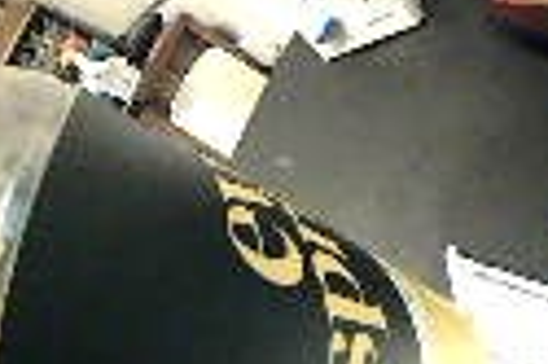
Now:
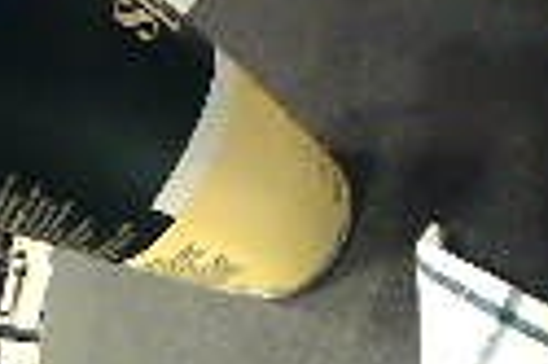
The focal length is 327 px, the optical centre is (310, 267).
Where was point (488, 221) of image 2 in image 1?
[475, 240]
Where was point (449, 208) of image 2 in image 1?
[458, 236]
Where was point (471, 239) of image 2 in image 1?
[469, 249]
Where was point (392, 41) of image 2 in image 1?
[418, 147]
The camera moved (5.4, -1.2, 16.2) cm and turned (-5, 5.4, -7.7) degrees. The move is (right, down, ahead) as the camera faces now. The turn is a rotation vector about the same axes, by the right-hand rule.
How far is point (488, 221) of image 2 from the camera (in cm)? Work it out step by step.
Match in image 1: (475, 240)
Lens distortion: too large to triangulate
Estimated depth ≈ 11.5 cm
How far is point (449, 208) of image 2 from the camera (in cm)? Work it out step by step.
Match in image 1: (458, 236)
Lens distortion: too large to triangulate
Estimated depth ≈ 12.5 cm
